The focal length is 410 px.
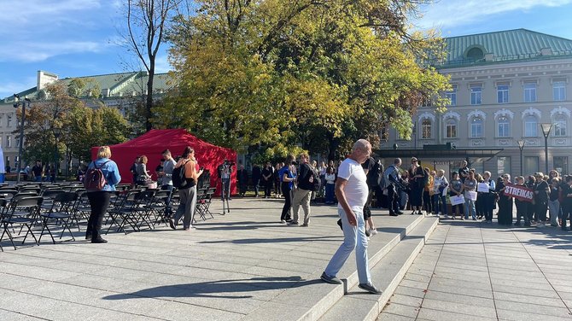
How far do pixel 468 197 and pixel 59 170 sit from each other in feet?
190

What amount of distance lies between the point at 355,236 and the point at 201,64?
16.3 meters

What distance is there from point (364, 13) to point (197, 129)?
10365mm

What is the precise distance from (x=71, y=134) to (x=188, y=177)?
42.8 m

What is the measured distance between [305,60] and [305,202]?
1272cm

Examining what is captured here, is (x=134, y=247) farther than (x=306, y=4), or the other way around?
(x=306, y=4)

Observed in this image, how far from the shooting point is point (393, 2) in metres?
19.3

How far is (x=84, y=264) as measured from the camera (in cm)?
566

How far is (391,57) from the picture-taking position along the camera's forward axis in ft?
76.9

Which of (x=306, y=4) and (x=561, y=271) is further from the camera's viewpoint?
(x=306, y=4)

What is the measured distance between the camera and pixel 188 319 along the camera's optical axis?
3.62m

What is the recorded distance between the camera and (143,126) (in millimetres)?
33688

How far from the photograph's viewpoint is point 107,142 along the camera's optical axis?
127ft

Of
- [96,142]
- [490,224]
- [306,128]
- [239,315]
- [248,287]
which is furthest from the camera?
[96,142]

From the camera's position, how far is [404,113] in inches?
1198

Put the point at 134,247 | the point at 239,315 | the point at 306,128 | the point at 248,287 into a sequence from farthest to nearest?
the point at 306,128 → the point at 134,247 → the point at 248,287 → the point at 239,315

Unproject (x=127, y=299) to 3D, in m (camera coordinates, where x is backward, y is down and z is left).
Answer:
(-4.16, 1.40, 1.59)

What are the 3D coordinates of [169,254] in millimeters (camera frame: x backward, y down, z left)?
(-6375, 1454, 1796)

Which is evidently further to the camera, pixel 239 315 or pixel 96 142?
pixel 96 142

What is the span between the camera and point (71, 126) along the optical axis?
1801 inches

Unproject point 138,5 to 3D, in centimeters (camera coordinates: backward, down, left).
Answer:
(-2284, -856, 813)

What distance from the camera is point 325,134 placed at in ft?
100.0

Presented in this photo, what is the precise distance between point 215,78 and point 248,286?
50.8 feet
